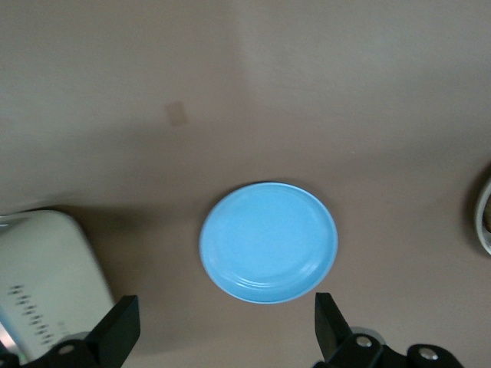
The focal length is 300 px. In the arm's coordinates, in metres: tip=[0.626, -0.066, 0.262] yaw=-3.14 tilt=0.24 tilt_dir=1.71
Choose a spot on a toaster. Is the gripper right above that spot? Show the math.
Toaster: at (42, 280)
Going straight down, the gripper lands at: (233, 170)
Error right in the image ≈ -0.214 m
Error up in the image ≈ -0.088 m
Image right, in the arm's axes = (cos(yaw), sin(yaw)) = (cos(-3.14), sin(-3.14)) = (-1.000, -0.002)
Image up, in the arm's axes = (-sin(yaw), cos(yaw)) = (0.002, -1.000)
Move = error right × image right + error up × image up = -0.214 × (-1.000, -0.002) + (-0.088) × (0.002, -1.000) = (0.214, 0.088) m
Target = tip + move = (0.626, -0.066) + (0.214, 0.088) = (0.840, 0.022) m
Distance to move = √(0.214² + 0.088²) = 0.231 m
Lined up (within 0.02 m)? 0.231 ≥ 0.02, so no
